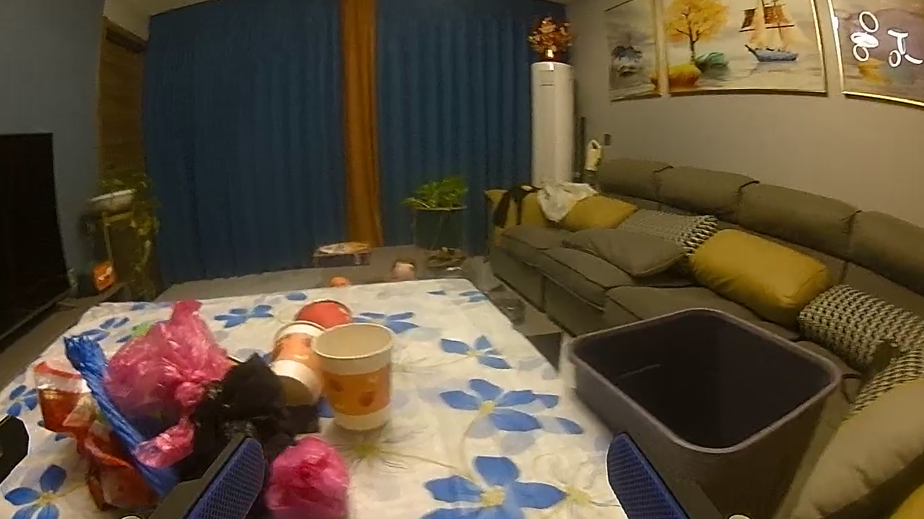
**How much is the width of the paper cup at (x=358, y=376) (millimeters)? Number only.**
60

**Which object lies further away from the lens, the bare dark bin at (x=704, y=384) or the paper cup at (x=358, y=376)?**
bare dark bin

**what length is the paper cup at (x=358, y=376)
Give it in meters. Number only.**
0.097

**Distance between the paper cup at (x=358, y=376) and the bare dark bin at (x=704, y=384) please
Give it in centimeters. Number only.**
41.4

